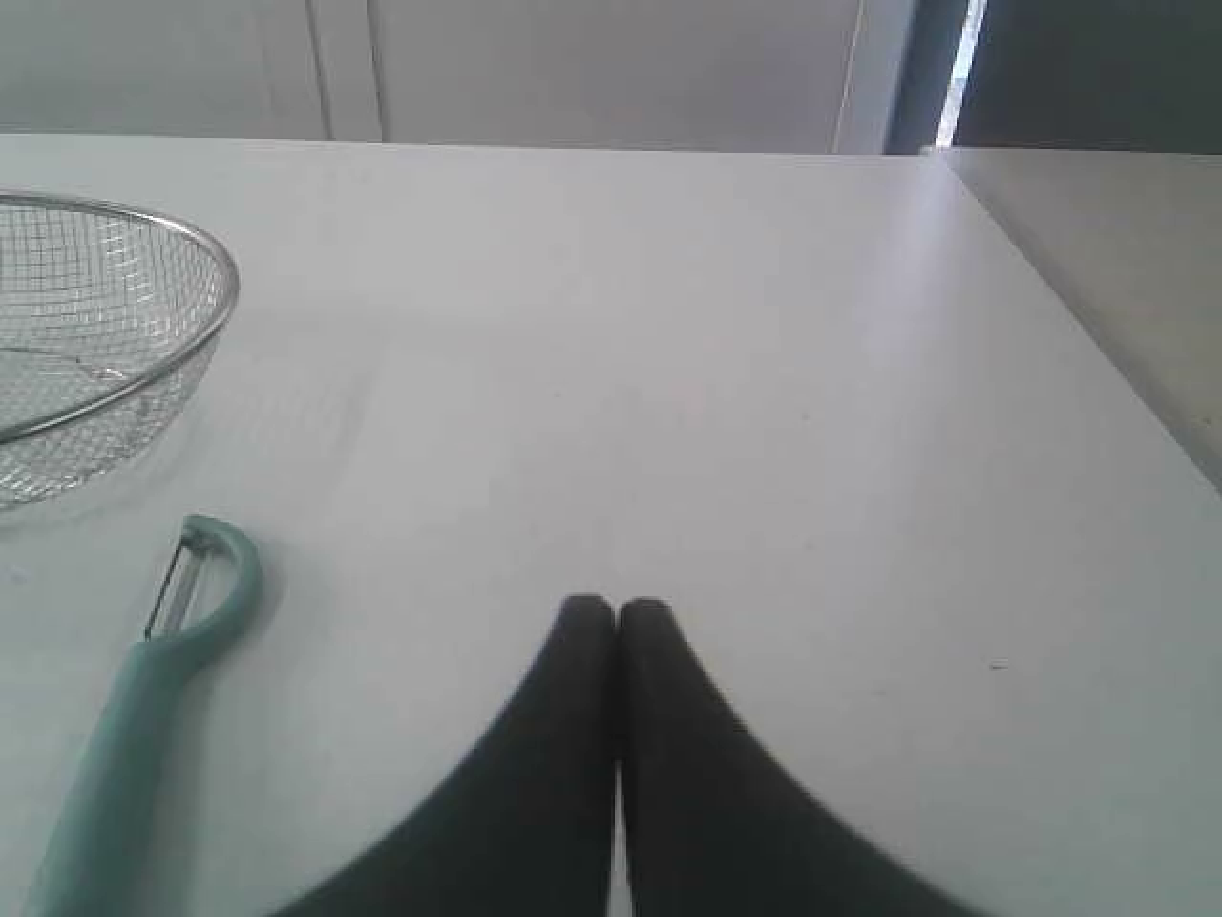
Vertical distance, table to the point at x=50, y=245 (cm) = 4.3
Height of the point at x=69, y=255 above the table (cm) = 4.1
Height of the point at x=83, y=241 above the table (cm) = 4.8
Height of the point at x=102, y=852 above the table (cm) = 1.8
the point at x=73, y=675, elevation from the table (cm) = 0.0
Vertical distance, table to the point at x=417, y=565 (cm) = 0.0
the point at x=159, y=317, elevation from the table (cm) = 2.7
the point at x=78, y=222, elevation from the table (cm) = 5.6
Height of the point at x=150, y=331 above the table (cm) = 2.0
